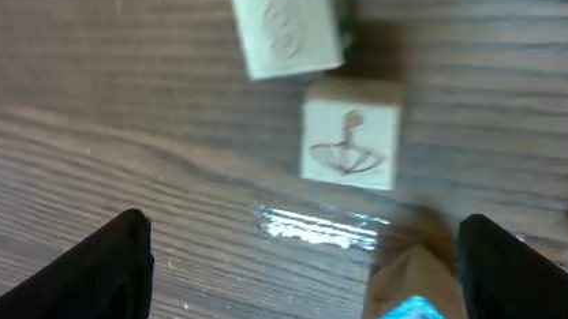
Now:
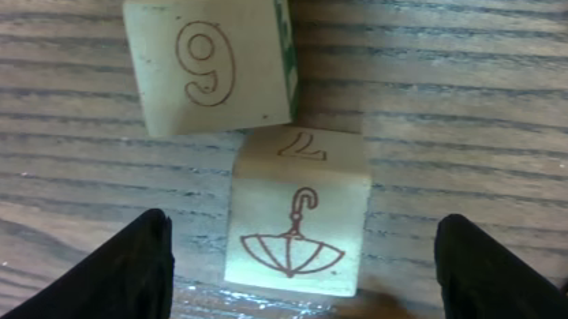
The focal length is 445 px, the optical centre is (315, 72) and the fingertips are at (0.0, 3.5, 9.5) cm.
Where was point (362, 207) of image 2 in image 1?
[395, 127]
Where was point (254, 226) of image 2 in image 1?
[319, 138]
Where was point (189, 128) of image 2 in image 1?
[274, 74]
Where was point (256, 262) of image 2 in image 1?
[321, 164]
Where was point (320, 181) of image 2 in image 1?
[364, 106]
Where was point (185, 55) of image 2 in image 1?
[270, 26]
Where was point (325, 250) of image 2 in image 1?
[369, 156]
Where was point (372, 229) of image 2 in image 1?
[413, 155]
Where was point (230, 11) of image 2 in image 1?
out of view
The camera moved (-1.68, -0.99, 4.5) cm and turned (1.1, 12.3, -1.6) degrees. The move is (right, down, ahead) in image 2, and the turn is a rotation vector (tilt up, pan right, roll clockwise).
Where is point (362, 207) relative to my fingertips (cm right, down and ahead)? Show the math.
In image 1: (395, 127)
Lens distortion: small
Corrected for the turn = (395, 127) rotated by (-1.1, -12.3, 1.6) degrees = (297, 136)
Parallax in y = 136 - 207 = -71 px
Pixels from centre = 136 - 72 = 64 px
Depth = (focal length * move down - pixels from centre * move ahead) / parallax = (445 * (-0.99) - 64 * 4.5) / (-71) = (-440.55 - 288) / (-71) = -728.55 / (-71) = 10.3 cm
Right of the camera = (x - centre x) * depth / focal length = (362 - 315) * 10.3 / 445 = 1.1 cm
Down from the camera = (y - centre y) * depth / focal length = (207 - 72) * 10.3 / 445 = 3.1 cm
From the fingertips = (right, down, depth) - fingertips = (1.1, 3.1, 10.3) - (0.0, 3.5, 9.5) = (1.1, -0.4, 0.8) cm
Between the fingers? maybe
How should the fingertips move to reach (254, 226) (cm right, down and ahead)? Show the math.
In image 1: (319, 138)
Lens distortion: small
Corrected for the turn = (319, 138) rotated by (-1.1, -12.3, 1.6) degrees = (220, 147)
Parallax in y = 147 - 226 = -79 px
Pixels from centre = 147 - 72 = 75 px
Depth = (focal length * move down - pixels from centre * move ahead) / parallax = (445 * (-0.99) - 75 * 4.5) / (-79) = (-440.55 - 337.5) / (-79) = -778.05 / (-79) = 9.8 cm
Right of the camera = (x - centre x) * depth / focal length = (254 - 315) * 9.8 / 445 = -1.3 cm
Down from the camera = (y - centre y) * depth / focal length = (226 - 72) * 9.8 / 445 = 3.4 cm
From the fingertips = (right, down, depth) - fingertips = (-1.3, 3.4, 9.8) - (0.0, 3.5, 9.5) = (-1.3, -0.1, 0.3) cm
Between the fingers? yes
